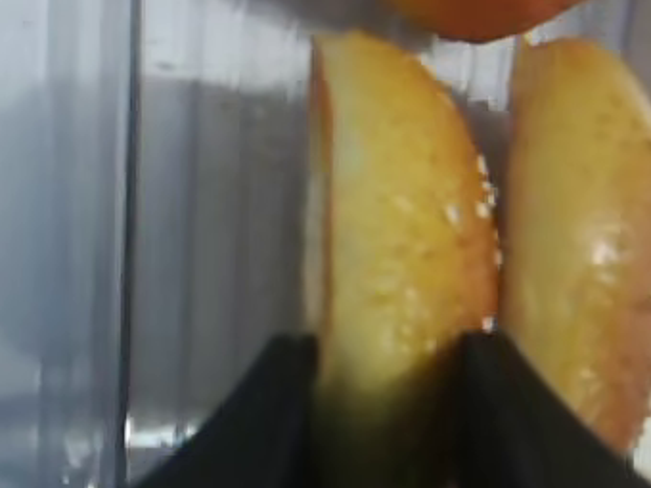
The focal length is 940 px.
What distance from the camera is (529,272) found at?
0.130 metres

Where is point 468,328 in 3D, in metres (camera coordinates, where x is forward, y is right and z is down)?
(0.116, 0.018, 0.010)

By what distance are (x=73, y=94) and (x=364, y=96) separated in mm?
70

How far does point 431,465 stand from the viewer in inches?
4.39

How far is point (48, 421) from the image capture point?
179 millimetres

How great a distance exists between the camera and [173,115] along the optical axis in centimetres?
17.7

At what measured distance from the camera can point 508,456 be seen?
8.7 cm

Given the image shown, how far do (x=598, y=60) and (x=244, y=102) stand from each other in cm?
6.8

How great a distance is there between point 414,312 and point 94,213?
0.280ft

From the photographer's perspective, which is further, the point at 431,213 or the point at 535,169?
the point at 535,169

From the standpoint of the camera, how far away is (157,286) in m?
0.183

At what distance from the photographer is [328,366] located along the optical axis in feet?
0.359

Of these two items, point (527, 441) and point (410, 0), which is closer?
point (527, 441)

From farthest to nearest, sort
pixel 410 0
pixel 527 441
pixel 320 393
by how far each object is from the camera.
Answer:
pixel 410 0 > pixel 320 393 > pixel 527 441

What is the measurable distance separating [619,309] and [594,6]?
11.4 centimetres

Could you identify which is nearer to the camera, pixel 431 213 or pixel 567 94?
pixel 431 213

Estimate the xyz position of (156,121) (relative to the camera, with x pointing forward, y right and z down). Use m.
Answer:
(0.176, -0.031, -0.023)

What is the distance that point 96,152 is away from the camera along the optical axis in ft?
0.565

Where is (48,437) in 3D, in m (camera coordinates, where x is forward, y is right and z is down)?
(0.180, -0.051, 0.036)

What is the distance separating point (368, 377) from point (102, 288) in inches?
3.33

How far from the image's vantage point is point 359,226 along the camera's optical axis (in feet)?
0.363

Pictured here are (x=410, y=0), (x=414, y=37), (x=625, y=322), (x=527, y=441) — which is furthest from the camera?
(x=414, y=37)
